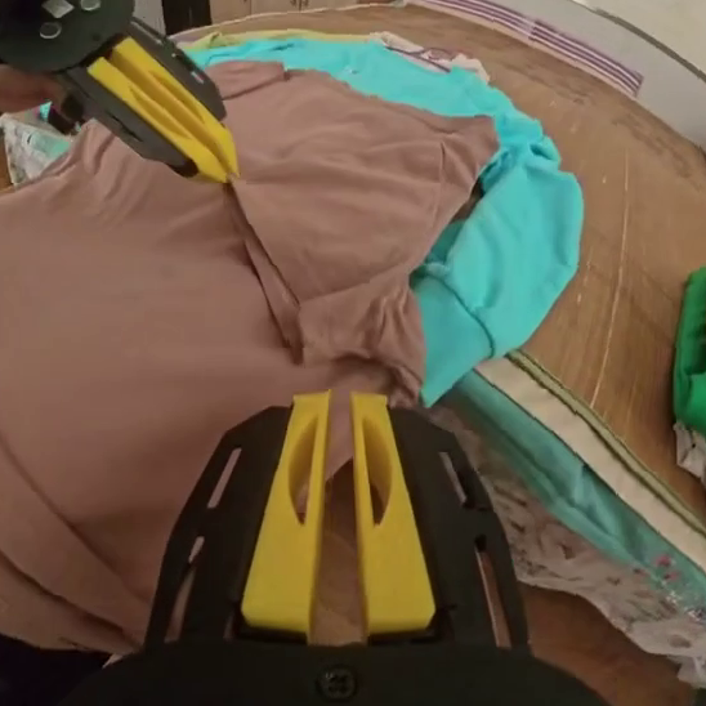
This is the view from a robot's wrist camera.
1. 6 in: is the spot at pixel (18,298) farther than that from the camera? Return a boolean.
True
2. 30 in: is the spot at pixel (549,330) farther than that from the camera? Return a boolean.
False
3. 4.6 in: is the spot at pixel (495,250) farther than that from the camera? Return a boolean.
True
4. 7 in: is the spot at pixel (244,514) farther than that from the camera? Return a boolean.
False
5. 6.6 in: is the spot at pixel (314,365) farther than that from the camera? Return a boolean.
True
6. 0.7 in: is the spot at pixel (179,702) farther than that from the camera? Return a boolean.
True
